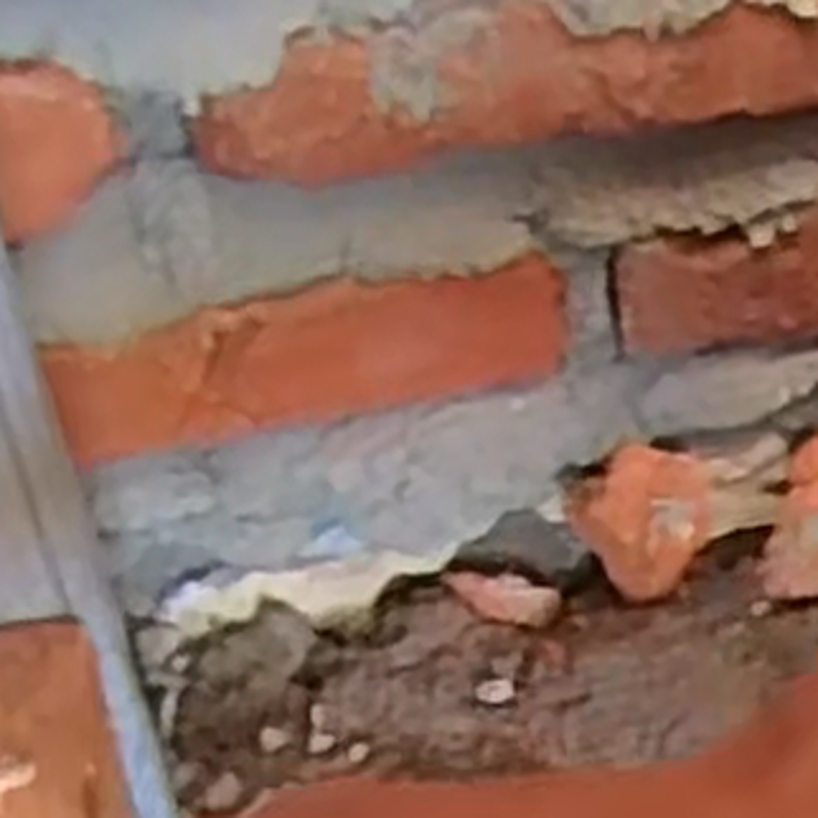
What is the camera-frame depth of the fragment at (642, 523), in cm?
58.1
